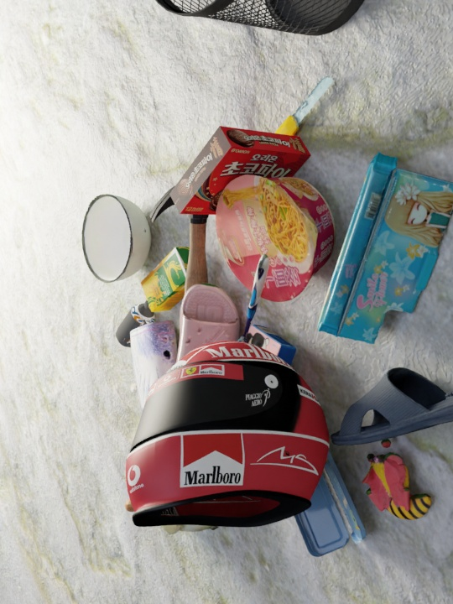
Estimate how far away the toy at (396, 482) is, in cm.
98.5
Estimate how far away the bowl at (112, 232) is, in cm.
135.2
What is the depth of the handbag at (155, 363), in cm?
127.6
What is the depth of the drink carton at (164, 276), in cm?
128.4
